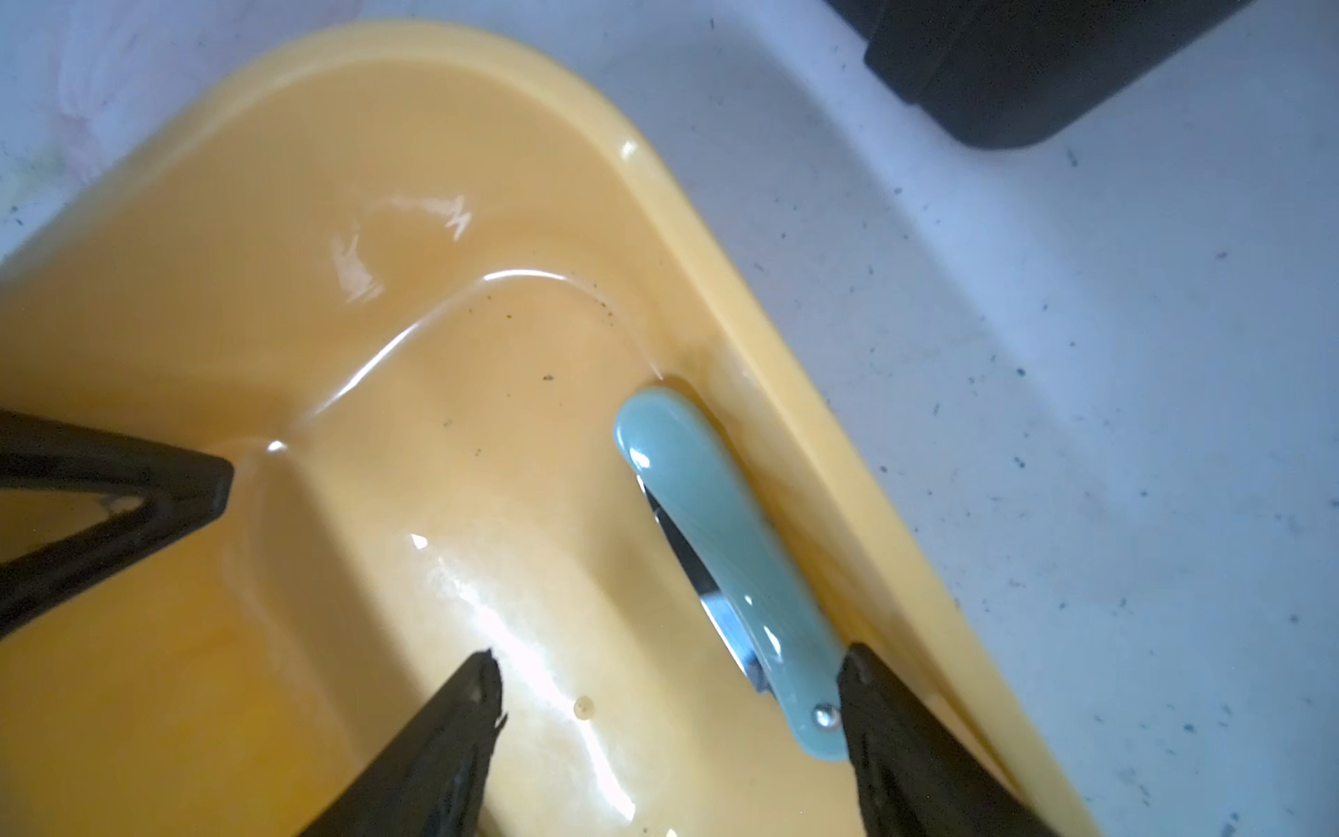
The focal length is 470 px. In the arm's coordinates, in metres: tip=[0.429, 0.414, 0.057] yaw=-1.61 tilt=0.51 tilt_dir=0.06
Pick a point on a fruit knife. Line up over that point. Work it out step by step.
Fruit knife: at (717, 552)
Where the gripper would land: (671, 620)
Gap right in the image ≈ 0.011 m
Gap up in the image ≈ 0.019 m
Image right, in the arm's axes = (cos(yaw), sin(yaw)) = (cos(-1.61), sin(-1.61)) = (-0.039, -0.999)
Image up, in the arm's axes = (-sin(yaw), cos(yaw)) = (0.999, -0.039)
Move = gap right · image right + gap up · image up = 0.011 · (-0.039, -0.999) + 0.019 · (0.999, -0.039) = (0.019, -0.012) m
Goal = tip + move = (0.429, 0.414) + (0.019, -0.012) = (0.448, 0.402) m
Length of the move = √(0.019² + (-0.012)²) = 0.022 m
Lined up before the move (within 0.02 m)? 0.022 ≥ 0.02, so no
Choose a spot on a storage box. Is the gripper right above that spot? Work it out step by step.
Storage box: at (217, 182)
Where the gripper would land: (671, 620)
Gap right in the image ≈ -0.071 m
Gap up in the image ≈ 0.082 m
Image right, in the arm's axes = (cos(yaw), sin(yaw)) = (cos(-1.61), sin(-1.61)) = (-0.039, -0.999)
Image up, in the arm's axes = (-sin(yaw), cos(yaw)) = (0.999, -0.039)
Move = gap right · image right + gap up · image up = -0.071 · (-0.039, -0.999) + 0.082 · (0.999, -0.039) = (0.085, 0.068) m
Goal = tip + move = (0.429, 0.414) + (0.085, 0.068) = (0.514, 0.482) m
Length of the move = √(0.085² + 0.068²) = 0.109 m
Lined up (within 0.02 m)? 0.109 ≥ 0.02, so no
